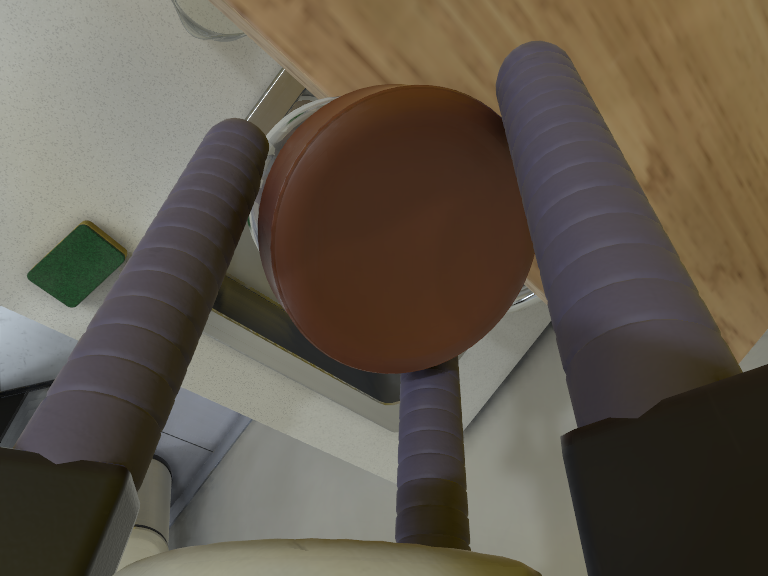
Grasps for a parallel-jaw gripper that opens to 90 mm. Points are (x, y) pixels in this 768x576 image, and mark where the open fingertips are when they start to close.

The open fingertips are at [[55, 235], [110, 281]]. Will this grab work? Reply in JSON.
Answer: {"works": true}

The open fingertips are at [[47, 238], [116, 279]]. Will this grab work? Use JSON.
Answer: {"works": true}

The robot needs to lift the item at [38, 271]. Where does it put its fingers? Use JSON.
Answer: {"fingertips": [[49, 238], [110, 283]]}

